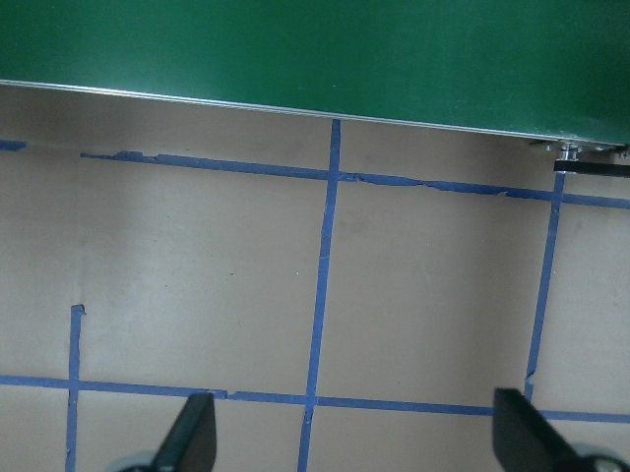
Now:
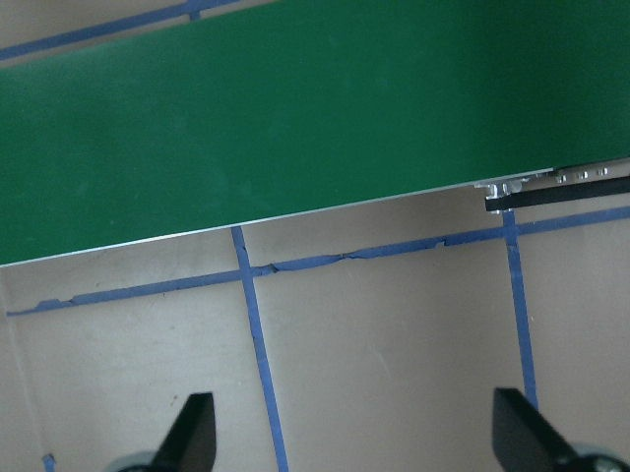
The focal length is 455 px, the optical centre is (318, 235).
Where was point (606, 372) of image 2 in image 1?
[579, 225]
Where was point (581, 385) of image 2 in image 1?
[560, 232]
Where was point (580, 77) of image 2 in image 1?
out of view
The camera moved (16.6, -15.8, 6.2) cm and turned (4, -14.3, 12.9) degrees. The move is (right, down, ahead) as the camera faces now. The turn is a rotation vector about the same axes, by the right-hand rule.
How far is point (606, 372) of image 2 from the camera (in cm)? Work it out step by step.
Match in image 1: (579, 225)
Lens distortion: small
Corrected for the turn = (579, 225) rotated by (-4, 14.3, -12.9) degrees = (749, 174)
Parallax in y = 174 - 372 = -198 px
Pixels from centre = 174 - 235 = -61 px
Depth = (focal length × move down - pixels from centre × move ahead) / parallax = (455 × (-15.8) - (-61) × 6.2) / (-198) = (-7189 - (-378.2)) / (-198) = -6810.8 / (-198) = 34.4 cm
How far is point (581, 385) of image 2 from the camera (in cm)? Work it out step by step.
Match in image 1: (560, 232)
Lens distortion: small
Corrected for the turn = (560, 232) rotated by (-4, 14.3, -12.9) degrees = (725, 188)
Parallax in y = 188 - 385 = -197 px
Pixels from centre = 188 - 235 = -47 px
Depth = (focal length × move down - pixels from centre × move ahead) / parallax = (455 × (-15.8) - (-47) × 6.2) / (-197) = (-7189 - (-291.4)) / (-197) = -6897.6 / (-197) = 35.0 cm
